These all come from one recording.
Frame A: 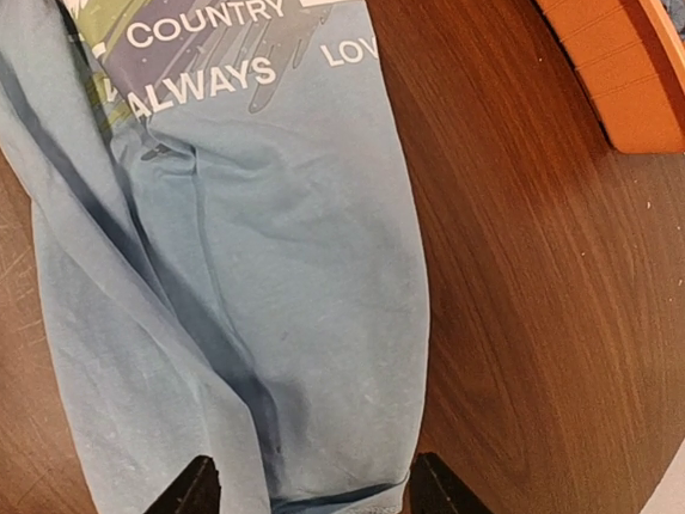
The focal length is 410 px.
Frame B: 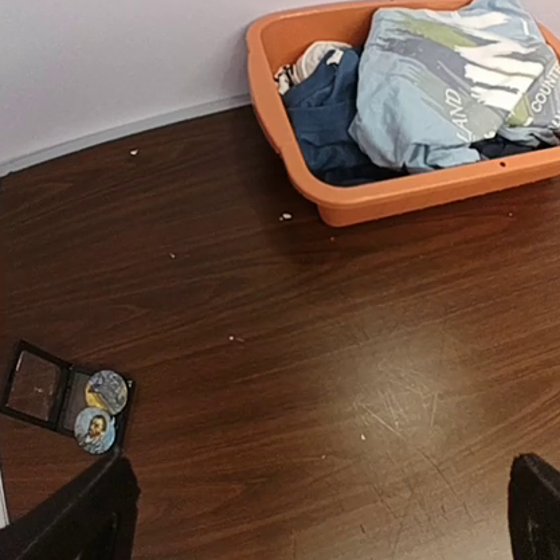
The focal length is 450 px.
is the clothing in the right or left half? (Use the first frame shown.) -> Left
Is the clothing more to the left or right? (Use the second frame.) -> Right
